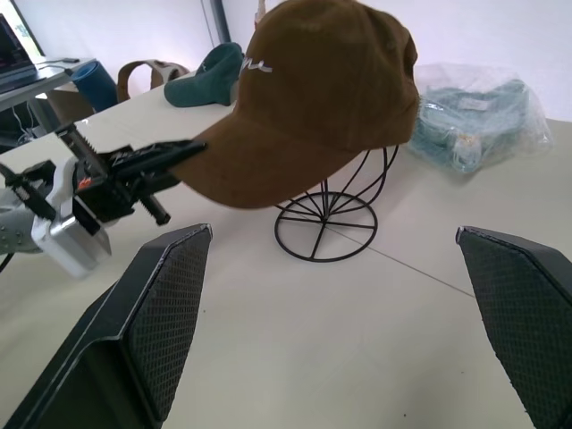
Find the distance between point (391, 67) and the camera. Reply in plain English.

It's about 27.5 cm away.

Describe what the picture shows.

A robot gripper on the left is at the brim of a brown cap above a black wire stand on a pale table, with a green cap and a clear plastic bag holding something teal behind it.

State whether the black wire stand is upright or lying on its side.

The black wire stand is upright.

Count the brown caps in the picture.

One brown cap.

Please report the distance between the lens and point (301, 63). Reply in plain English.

Estimated at 26.9 cm.

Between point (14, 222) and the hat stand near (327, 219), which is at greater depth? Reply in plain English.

the hat stand near (327, 219)

